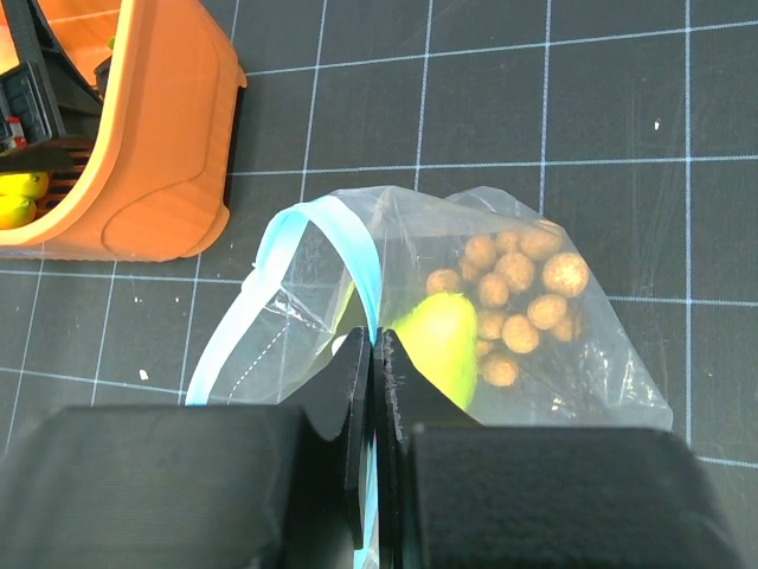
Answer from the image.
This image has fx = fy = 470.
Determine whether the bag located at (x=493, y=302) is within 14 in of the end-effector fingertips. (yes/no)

Yes.

